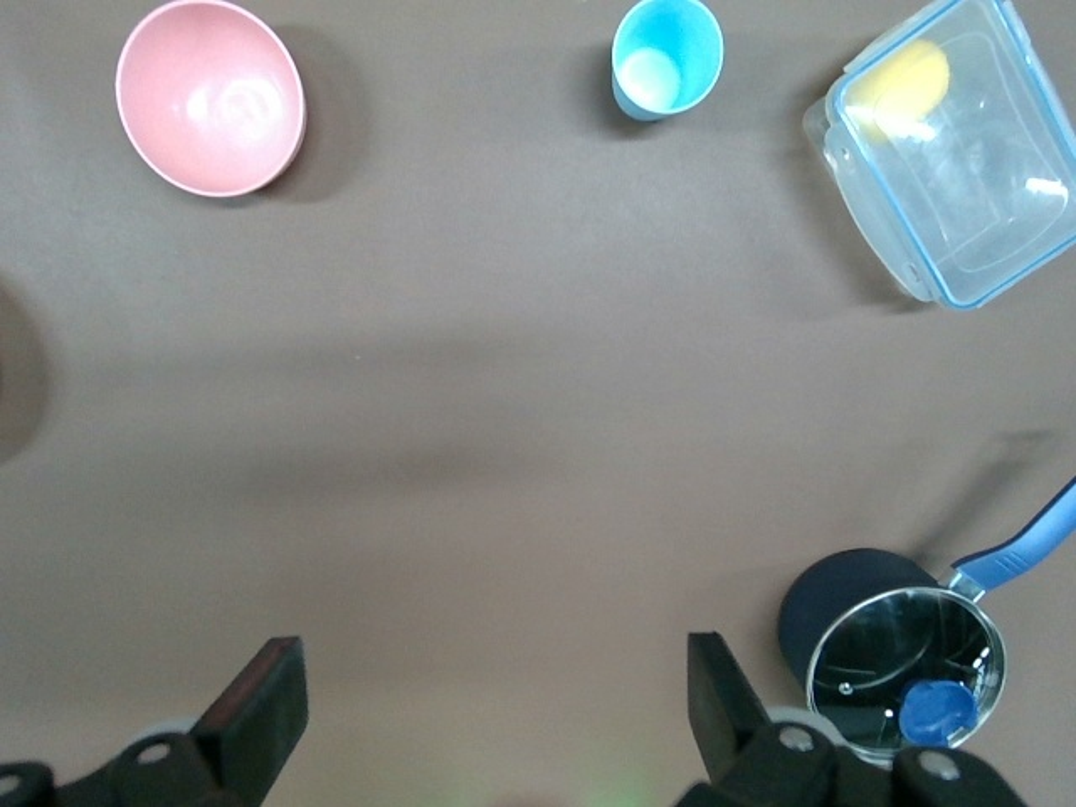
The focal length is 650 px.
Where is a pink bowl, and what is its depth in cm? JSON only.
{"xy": [210, 101], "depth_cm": 52.1}
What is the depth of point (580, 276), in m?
0.562
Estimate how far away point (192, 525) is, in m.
0.605
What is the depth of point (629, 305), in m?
0.567
